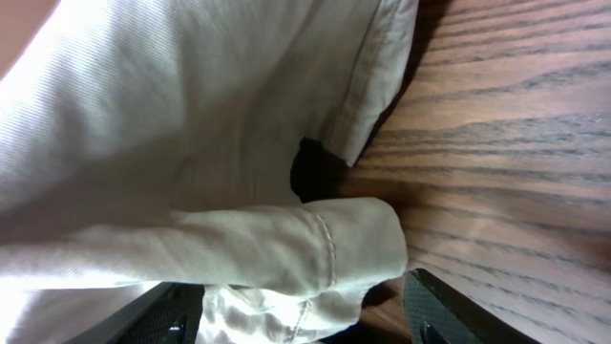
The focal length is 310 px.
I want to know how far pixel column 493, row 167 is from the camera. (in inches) Depth: 4.2 in.
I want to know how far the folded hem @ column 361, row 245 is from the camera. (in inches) Depth: 4.5 in.
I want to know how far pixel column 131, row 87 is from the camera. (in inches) Depth: 3.5 in.
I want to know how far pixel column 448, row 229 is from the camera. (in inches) Depth: 4.8 in.
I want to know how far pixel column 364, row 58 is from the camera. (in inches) Depth: 5.0 in.
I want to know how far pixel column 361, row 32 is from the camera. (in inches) Depth: 4.8 in.
